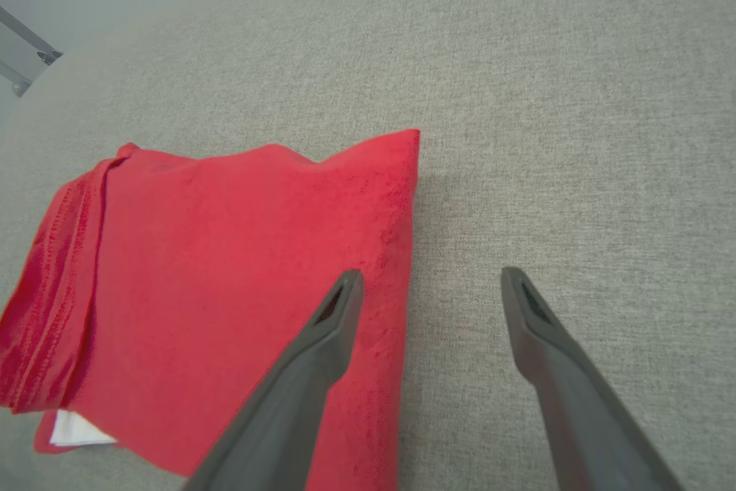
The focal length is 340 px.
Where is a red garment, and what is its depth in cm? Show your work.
Pixel: (193, 252)
Opposite edges: (182, 473), (202, 159)
Span in the image = √((202 − 182)² + (473 − 159)²) = 315 px
True span ≈ 13.6 cm
Depth = focal length × true span / span in the image = 340 × 13.6 / 315 = 14.7 cm
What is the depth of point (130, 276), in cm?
15.9
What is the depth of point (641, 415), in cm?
12.0
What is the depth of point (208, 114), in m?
0.24
